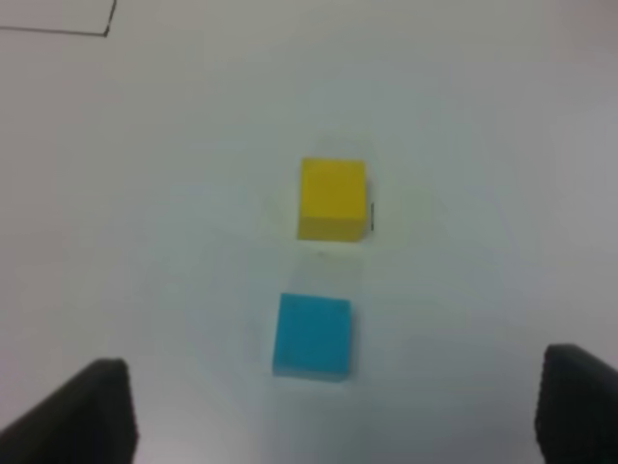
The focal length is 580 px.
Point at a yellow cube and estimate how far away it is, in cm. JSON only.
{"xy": [333, 198], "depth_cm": 33.5}
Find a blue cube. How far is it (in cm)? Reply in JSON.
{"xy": [311, 334], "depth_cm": 30.5}
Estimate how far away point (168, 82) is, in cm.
40.6
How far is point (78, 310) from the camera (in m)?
0.340
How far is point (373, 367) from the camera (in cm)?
33.6
